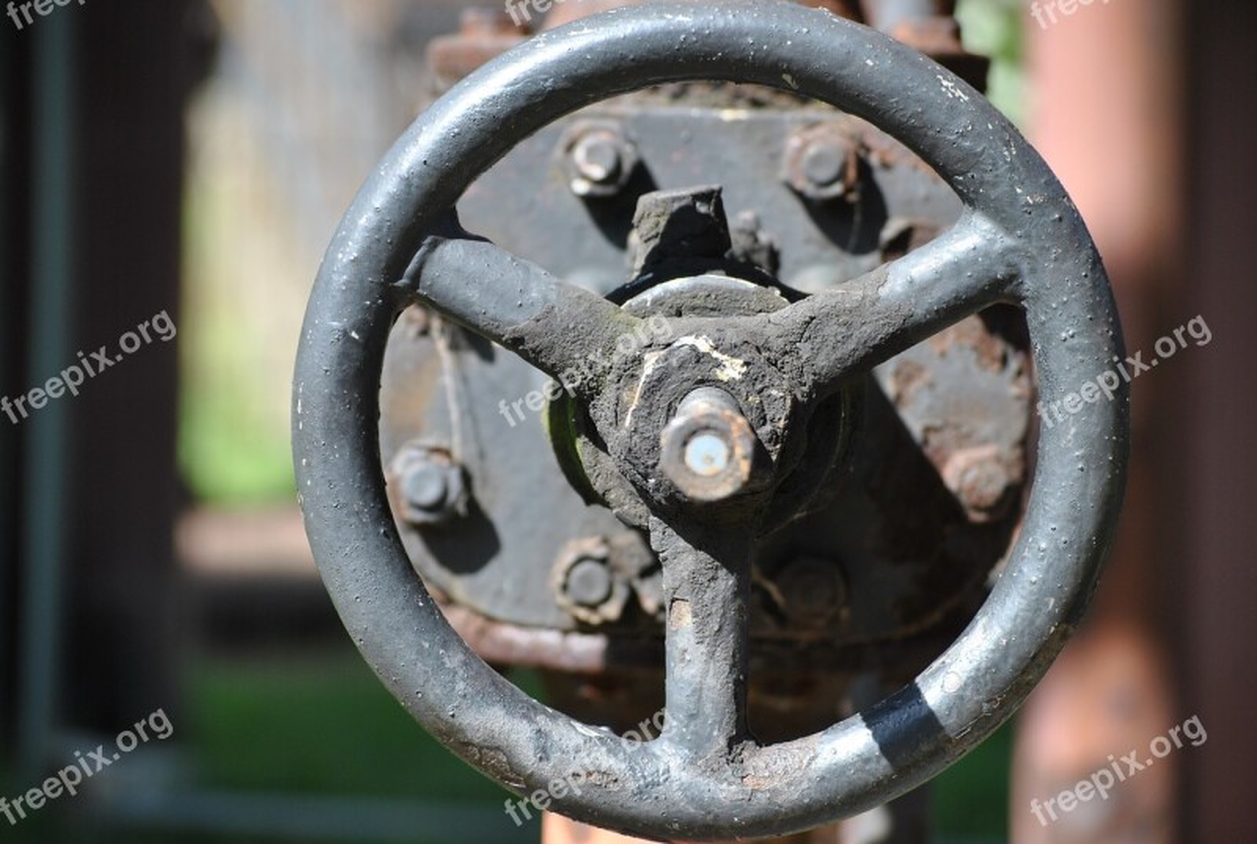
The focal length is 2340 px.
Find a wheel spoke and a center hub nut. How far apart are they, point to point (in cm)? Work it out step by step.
Wheel spoke: pixel (894, 305), depth ~ 74.3 cm
Center hub nut: pixel (709, 447), depth ~ 70.7 cm
Offset across the image ~ 7.5 cm
Depth offset = 74.3 - 70.7 = 3.6 cm
Total distance = sqrt(offset across the image**2 + depth offset**2) = sqrt(7.5**2 + 3.6**2) = 8.3 cm
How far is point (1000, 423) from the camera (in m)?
0.859
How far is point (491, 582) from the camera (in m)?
0.861
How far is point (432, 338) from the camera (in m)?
0.865
